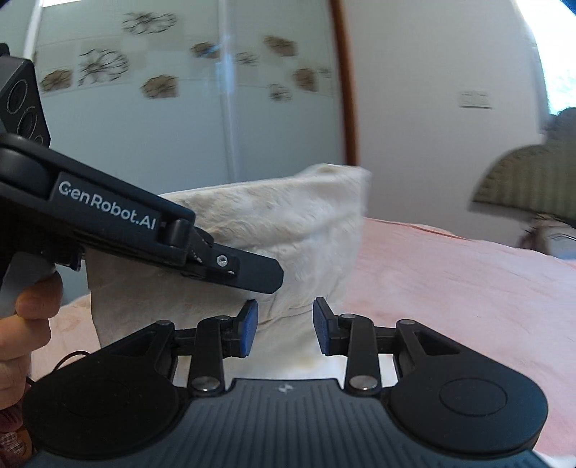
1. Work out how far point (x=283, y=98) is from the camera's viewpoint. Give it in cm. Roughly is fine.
About 123 cm
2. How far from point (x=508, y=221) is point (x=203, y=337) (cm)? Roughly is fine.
About 152 cm
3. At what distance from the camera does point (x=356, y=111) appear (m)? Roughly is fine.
About 1.58 m
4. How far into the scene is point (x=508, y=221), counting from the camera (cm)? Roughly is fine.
About 105 cm
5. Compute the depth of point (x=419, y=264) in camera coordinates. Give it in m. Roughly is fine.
About 0.48 m
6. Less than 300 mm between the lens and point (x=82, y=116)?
No
